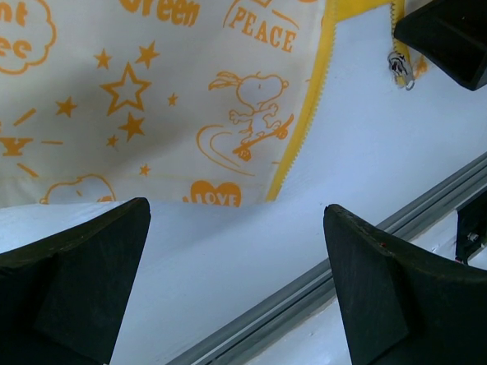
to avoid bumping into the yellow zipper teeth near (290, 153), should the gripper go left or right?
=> left
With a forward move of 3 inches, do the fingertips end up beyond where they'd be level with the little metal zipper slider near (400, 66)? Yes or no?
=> no
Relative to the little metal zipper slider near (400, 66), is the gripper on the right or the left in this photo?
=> left
